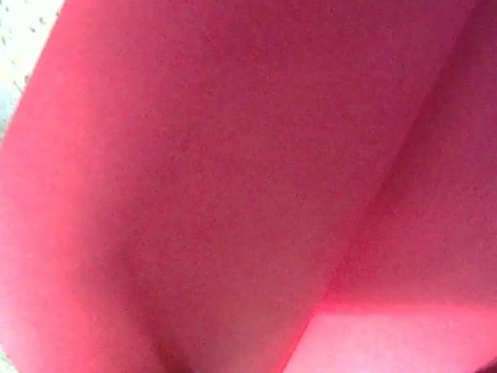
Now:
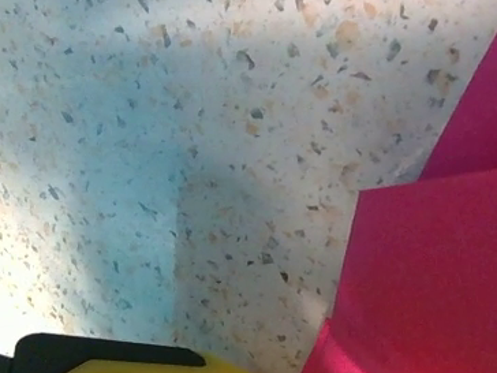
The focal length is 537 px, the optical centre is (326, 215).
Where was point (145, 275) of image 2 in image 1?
hidden
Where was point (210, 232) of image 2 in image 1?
hidden
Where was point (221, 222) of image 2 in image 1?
hidden
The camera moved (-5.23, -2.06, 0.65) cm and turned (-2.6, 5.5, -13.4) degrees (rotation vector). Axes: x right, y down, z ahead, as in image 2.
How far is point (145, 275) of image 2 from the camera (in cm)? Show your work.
In image 1: hidden, so can't triangulate
Depth by eye ~ 14.4 cm
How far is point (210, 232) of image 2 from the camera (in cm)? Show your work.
In image 1: hidden, so can't triangulate
Depth by eye ~ 12.5 cm
